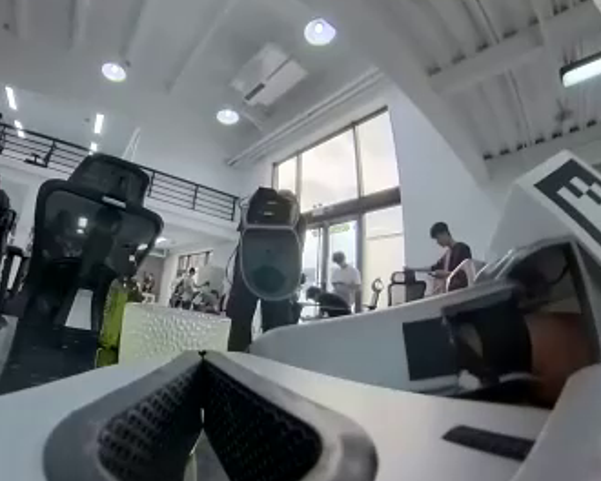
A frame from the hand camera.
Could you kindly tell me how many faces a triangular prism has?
Five faces.
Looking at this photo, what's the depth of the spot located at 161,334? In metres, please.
Roughly 0.18 metres
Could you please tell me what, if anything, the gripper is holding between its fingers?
It doesn't appear to be holding anything.
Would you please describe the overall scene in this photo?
This is a bright, high-ceilinged indoor space with white walls, tall windows and a railed upper level. Black office chairs stand nearby, and several people are further back in the room. Dark textured gripper fingers and pale equipment fill the foreground.
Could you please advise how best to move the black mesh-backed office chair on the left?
Push it gently by its backrest.
